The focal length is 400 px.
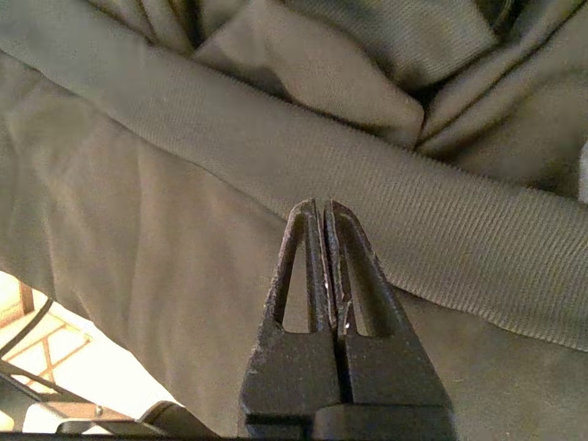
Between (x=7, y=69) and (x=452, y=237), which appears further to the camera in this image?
(x=7, y=69)

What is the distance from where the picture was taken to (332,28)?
0.653 ft

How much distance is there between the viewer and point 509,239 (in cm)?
15.8

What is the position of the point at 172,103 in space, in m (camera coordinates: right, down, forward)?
(-0.069, -0.067, 0.222)

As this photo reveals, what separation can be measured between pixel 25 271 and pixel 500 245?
0.35 m

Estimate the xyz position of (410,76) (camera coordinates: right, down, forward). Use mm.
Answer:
(59, -73, 199)

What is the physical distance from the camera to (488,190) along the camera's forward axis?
160 millimetres

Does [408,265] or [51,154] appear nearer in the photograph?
[408,265]

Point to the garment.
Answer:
(198, 183)

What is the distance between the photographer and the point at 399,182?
17.3cm

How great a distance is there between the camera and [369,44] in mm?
201

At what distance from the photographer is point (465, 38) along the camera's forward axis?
0.18 meters

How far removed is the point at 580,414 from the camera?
168 millimetres

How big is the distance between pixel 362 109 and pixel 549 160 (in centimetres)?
9.1

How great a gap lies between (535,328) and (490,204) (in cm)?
5.7

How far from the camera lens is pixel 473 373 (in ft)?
0.57

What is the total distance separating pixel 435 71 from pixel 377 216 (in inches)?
3.09
